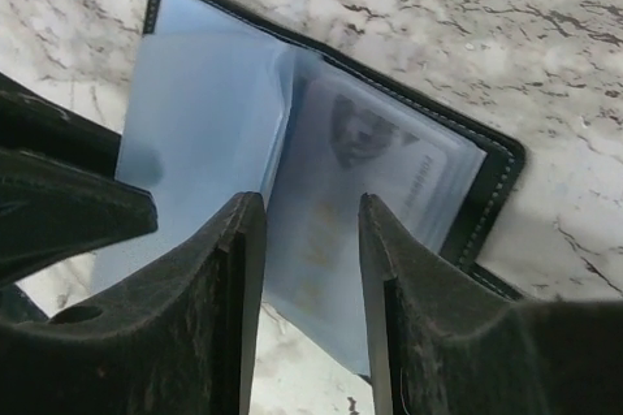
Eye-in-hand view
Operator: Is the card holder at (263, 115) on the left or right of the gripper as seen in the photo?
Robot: left
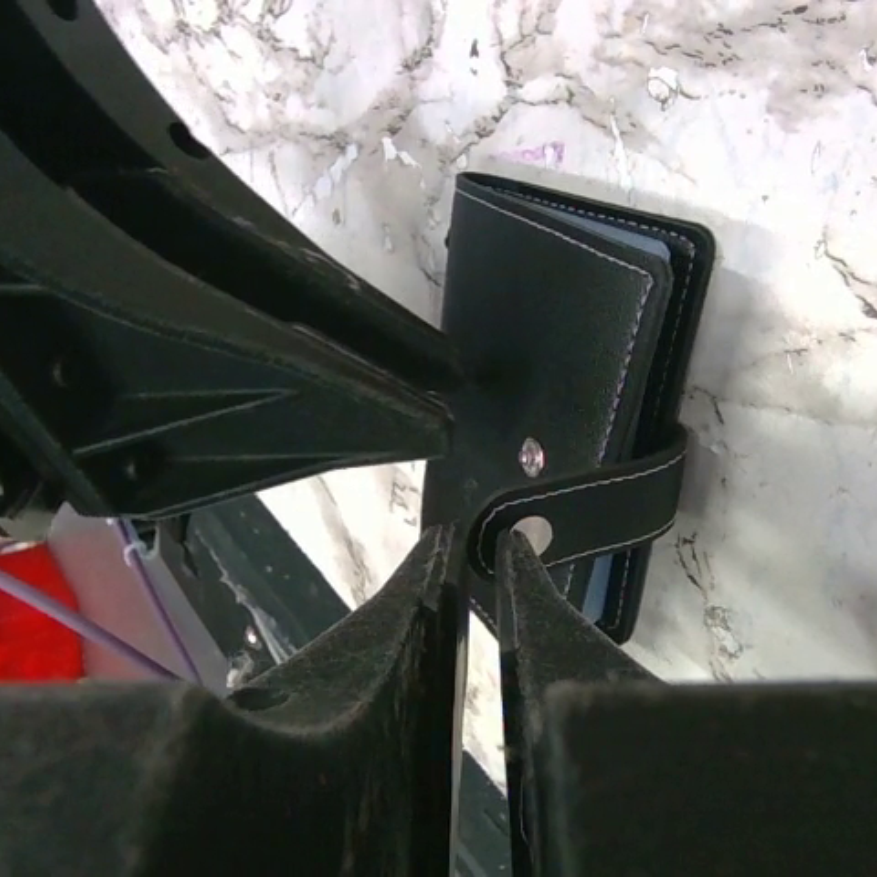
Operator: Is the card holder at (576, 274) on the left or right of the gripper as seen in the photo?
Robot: right
